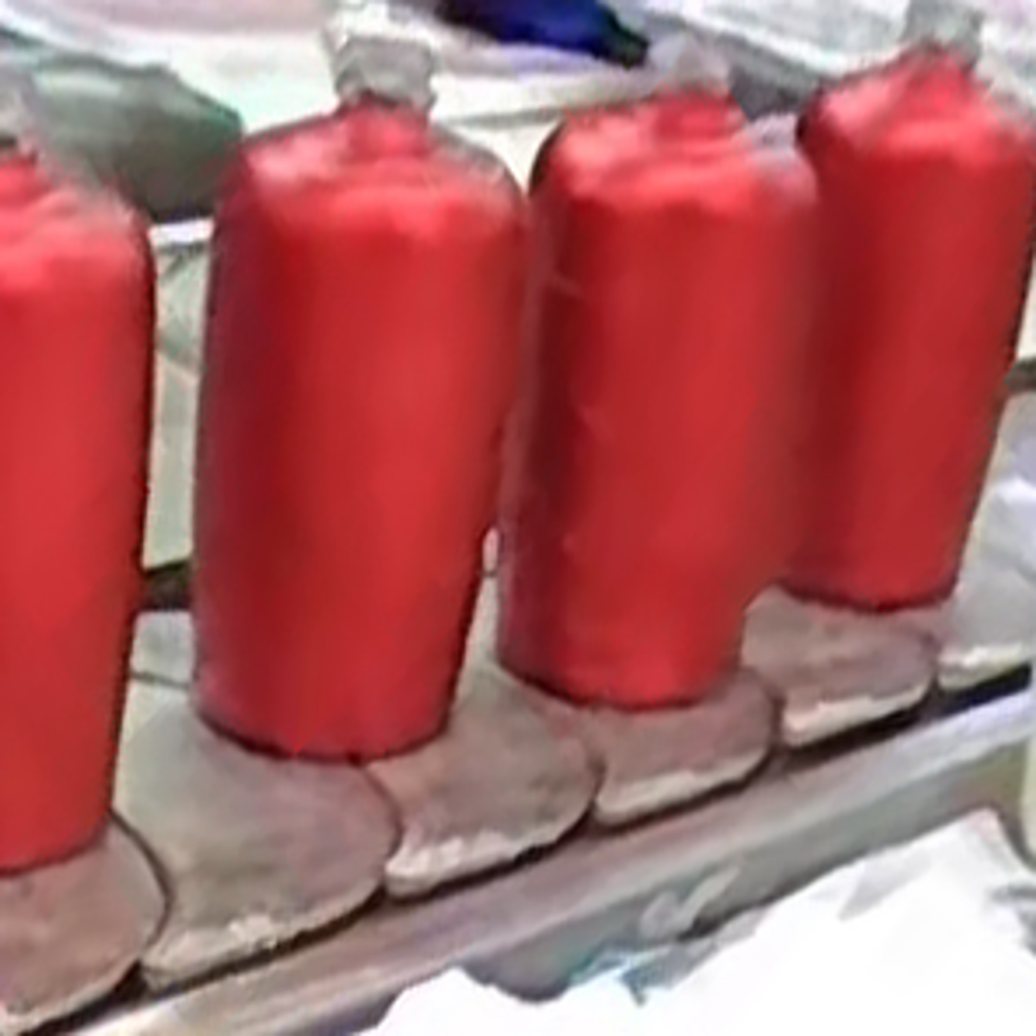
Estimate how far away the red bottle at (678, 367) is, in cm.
85.6
